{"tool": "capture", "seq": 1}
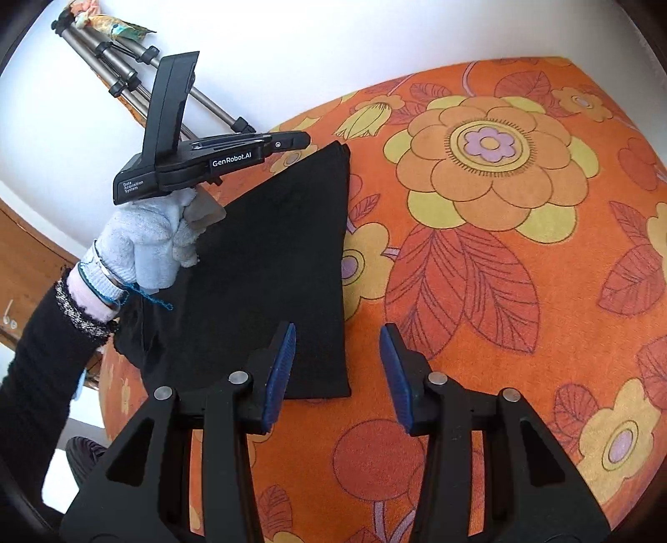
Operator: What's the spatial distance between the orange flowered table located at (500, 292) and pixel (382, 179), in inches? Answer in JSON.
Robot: {"value_in": 4.8}
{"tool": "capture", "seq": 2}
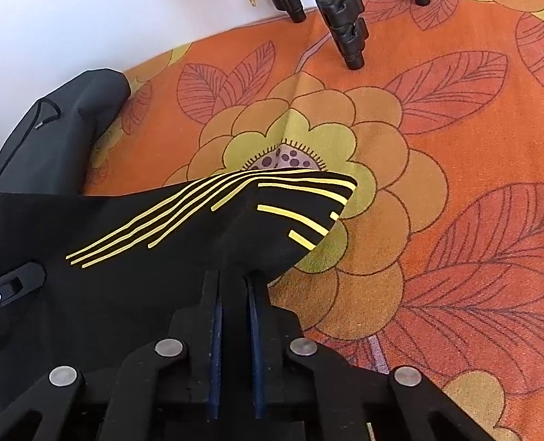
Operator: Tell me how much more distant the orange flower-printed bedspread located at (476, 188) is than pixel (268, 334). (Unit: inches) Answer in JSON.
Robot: {"value_in": 1.9}
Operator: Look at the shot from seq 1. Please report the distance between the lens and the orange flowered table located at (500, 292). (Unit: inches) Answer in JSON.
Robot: {"value_in": 4.3}
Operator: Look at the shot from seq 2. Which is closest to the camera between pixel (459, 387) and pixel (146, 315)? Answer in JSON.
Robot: {"value": "pixel (459, 387)"}
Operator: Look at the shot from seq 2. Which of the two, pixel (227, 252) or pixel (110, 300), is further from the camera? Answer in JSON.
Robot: {"value": "pixel (110, 300)"}
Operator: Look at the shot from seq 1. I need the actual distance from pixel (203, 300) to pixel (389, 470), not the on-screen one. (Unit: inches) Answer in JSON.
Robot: {"value_in": 8.6}
